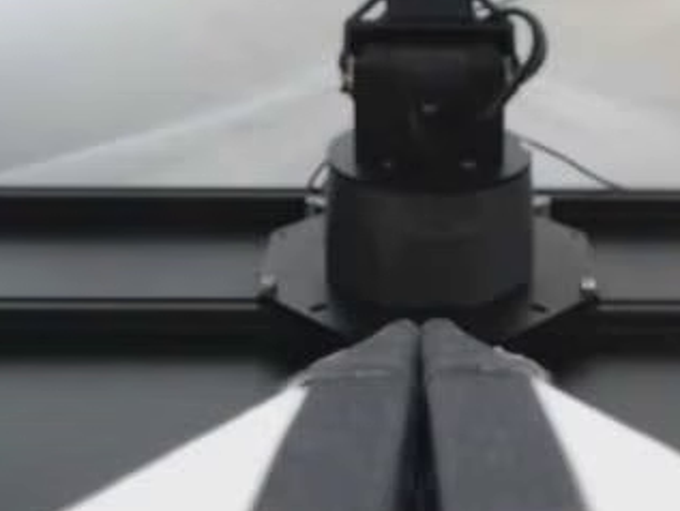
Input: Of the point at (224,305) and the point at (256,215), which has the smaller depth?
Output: point at (224,305)
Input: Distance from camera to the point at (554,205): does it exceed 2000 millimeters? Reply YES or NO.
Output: NO.
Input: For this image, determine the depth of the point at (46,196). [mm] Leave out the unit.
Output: 812
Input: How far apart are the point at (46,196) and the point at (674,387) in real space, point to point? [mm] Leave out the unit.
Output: 387
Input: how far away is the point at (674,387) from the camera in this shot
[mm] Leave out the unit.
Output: 624
